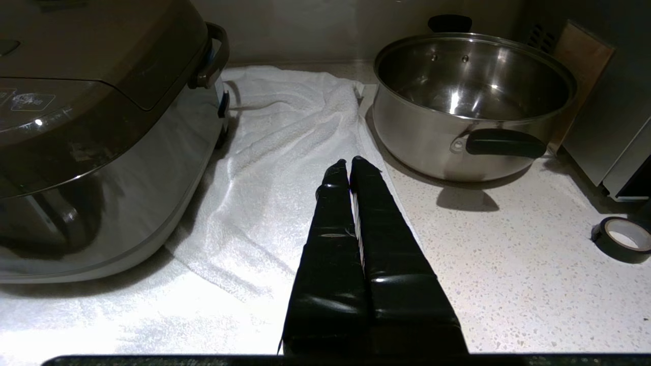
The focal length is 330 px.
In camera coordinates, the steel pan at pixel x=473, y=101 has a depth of 0.51 metres.
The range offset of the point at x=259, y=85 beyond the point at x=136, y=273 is 0.25 metres.
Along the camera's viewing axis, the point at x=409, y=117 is 0.39 metres out.
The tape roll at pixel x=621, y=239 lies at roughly 0.36 metres from the camera.
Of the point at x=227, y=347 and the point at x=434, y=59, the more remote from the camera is the point at x=434, y=59.
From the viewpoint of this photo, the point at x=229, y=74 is 0.61 metres away.
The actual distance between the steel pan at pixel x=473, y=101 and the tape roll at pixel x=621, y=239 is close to 0.26 metres.
